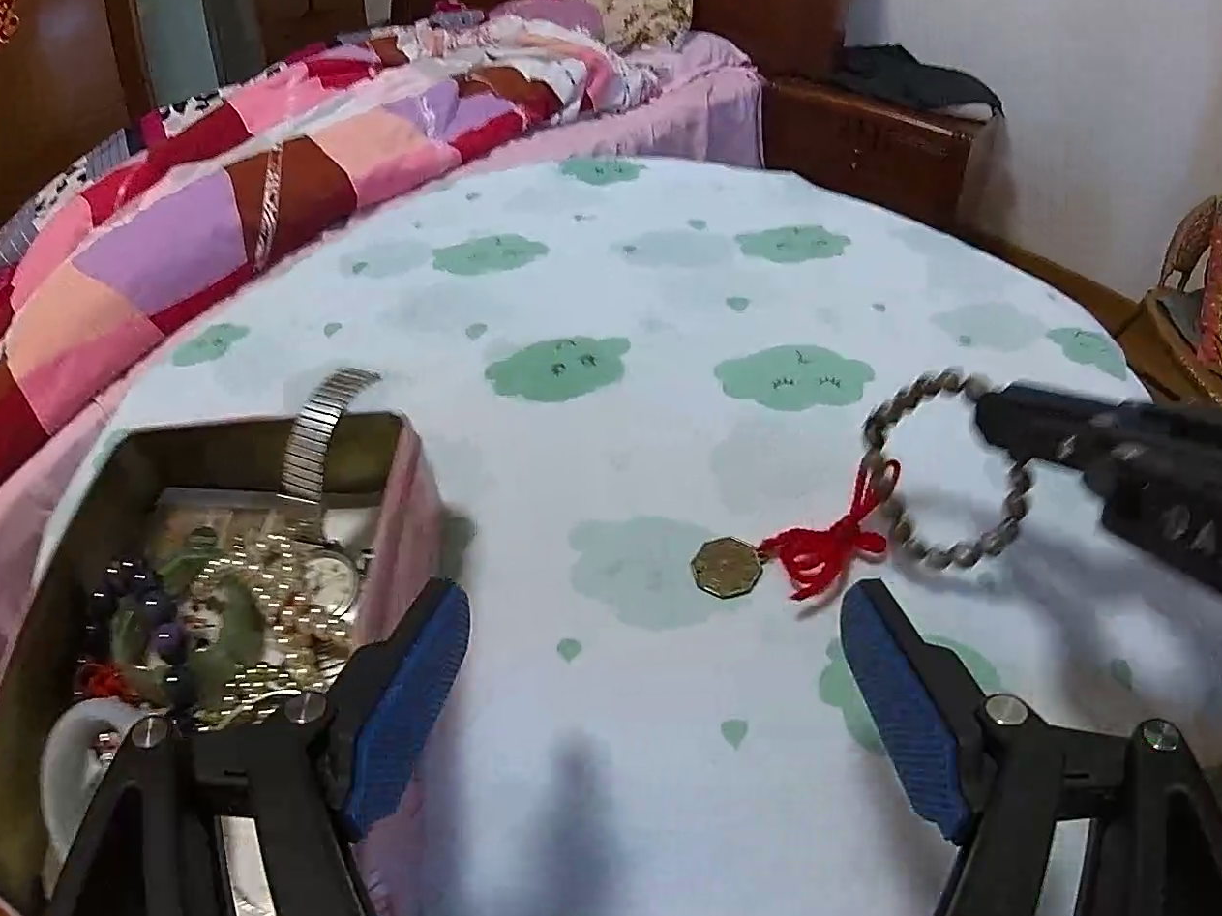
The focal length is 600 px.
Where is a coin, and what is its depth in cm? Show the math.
Location: (724, 565)
Edges: (696, 553), (757, 583)
Size in pixels = √((757 − 696)² + (583 − 553)²) = 68 px
Real size ≈ 2.3 cm
Depth = focal length × real size ÷ size in pixels = 600 × 2.3 ÷ 68 = 20.3 cm
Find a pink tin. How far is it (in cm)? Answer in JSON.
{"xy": [399, 497], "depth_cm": 16.3}
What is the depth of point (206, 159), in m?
0.721
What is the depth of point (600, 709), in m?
0.161
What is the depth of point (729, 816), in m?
0.136
